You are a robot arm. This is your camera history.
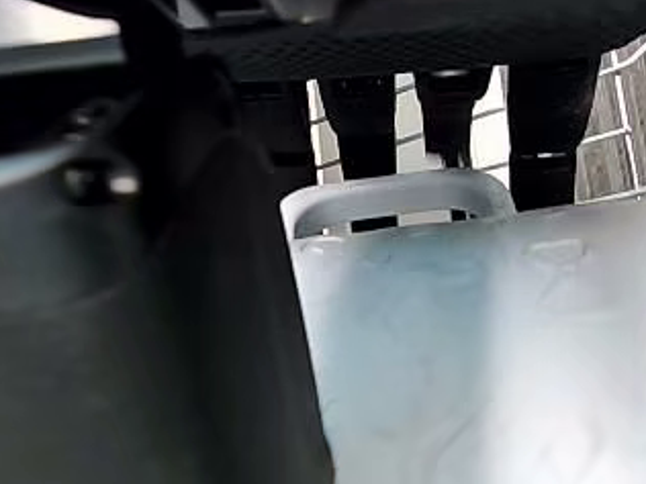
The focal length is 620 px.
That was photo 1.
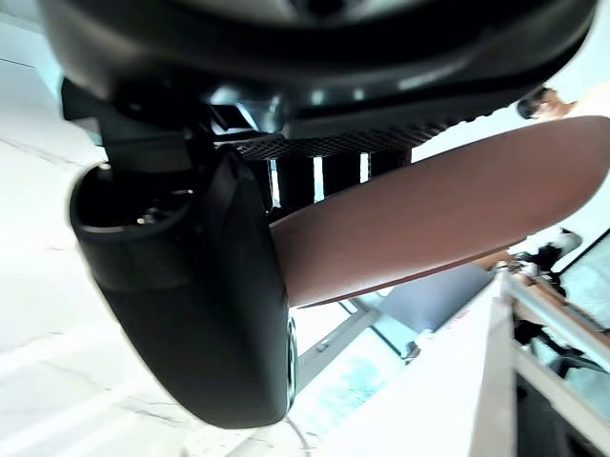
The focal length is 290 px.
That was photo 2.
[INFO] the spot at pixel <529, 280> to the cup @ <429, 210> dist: 1353mm
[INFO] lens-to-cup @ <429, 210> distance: 81mm
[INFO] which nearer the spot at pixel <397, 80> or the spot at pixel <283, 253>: the spot at pixel <397, 80>
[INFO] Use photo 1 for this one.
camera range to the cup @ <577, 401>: 80mm
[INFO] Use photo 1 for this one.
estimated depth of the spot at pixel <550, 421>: 80mm
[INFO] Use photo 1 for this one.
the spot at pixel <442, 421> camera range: 81mm
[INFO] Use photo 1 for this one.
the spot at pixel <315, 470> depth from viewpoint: 68mm
